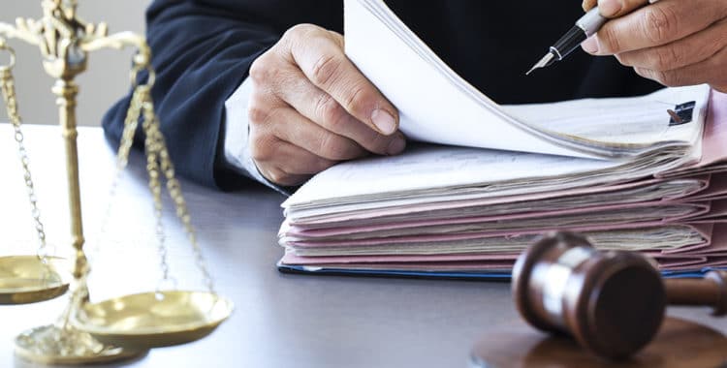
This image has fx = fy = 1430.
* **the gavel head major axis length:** 7.4cm
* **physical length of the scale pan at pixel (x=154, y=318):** 8.2cm
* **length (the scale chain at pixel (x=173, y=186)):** 10.6cm
